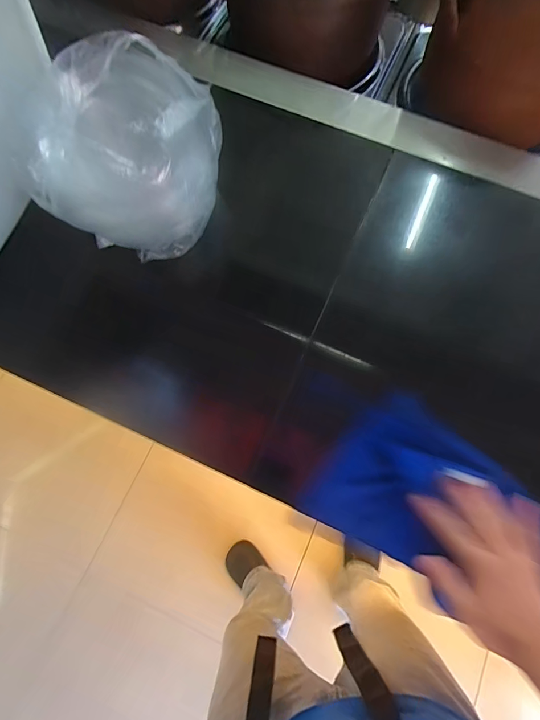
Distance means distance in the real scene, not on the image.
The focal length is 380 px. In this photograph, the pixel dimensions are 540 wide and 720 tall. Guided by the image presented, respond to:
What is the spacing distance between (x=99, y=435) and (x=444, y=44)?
124.9 cm

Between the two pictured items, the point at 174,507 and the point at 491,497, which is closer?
the point at 491,497

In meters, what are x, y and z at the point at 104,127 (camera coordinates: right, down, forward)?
(-0.189, -0.265, 0.433)

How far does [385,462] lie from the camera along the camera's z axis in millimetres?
408

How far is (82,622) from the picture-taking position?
1257 mm

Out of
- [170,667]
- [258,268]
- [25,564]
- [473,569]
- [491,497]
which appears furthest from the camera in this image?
[170,667]

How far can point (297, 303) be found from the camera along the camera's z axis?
0.73 meters

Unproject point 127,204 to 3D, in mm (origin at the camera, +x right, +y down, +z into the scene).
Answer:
(-149, -163, 399)

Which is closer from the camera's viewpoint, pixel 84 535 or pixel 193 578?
pixel 84 535

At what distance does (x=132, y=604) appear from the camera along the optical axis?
132.6cm

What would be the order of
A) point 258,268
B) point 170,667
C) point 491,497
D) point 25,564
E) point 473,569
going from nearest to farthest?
point 473,569 → point 491,497 → point 258,268 → point 25,564 → point 170,667

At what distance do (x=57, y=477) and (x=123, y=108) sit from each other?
3.566 ft

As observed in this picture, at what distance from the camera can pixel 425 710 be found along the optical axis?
1.308ft

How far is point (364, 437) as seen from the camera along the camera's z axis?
0.42 m

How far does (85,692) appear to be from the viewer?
1.25m

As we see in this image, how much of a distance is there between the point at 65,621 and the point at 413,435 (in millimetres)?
1394

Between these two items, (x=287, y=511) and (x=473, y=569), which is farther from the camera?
(x=287, y=511)

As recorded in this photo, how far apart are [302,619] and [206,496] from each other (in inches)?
20.31

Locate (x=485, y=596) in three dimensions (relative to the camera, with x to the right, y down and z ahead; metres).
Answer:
(0.198, 0.217, 0.349)

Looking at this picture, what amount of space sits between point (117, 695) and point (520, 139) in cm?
187.0

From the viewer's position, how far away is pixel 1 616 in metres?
1.14

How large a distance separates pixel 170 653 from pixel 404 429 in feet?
4.72

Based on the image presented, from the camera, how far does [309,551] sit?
3.975 ft
